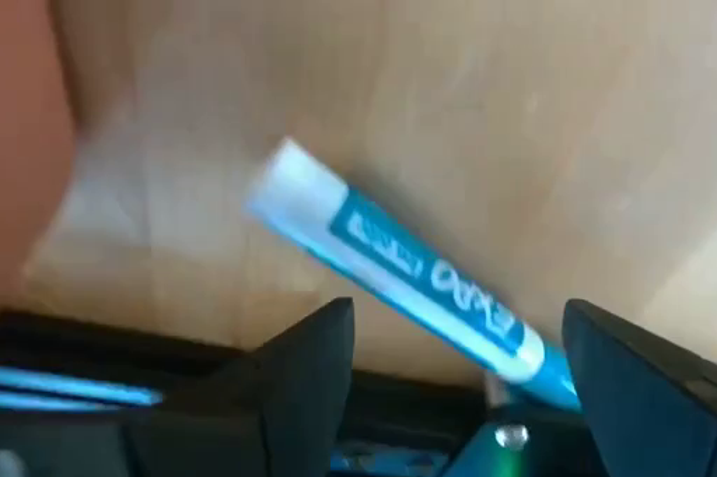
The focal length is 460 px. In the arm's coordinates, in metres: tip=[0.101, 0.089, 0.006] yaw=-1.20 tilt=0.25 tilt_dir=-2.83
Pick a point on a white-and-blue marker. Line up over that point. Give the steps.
White-and-blue marker: pixel (398, 280)
Where the gripper would land: (460, 305)
Offset right in the picture ~ -0.016 m
Offset up in the picture ~ 0.009 m
Picture right, in the arm's axes = (cos(yaw), sin(yaw)) = (cos(-1.20), sin(-1.20)) = (0.362, -0.932)
Picture up, in the arm's axes = (-sin(yaw), cos(yaw)) = (0.932, 0.362)
Move = offset right * picture right + offset up * picture up = -0.016 * (0.362, -0.932) + 0.009 * (0.932, 0.362) = (0.003, 0.018) m
New position = tip + move = (0.101, 0.089) + (0.003, 0.018) = (0.104, 0.107) m
Length of the move = sqrt(0.003**2 + 0.018**2) = 0.018 m
Lined up before the move (within 0.02 m)? 0.018 < 0.02, so yes
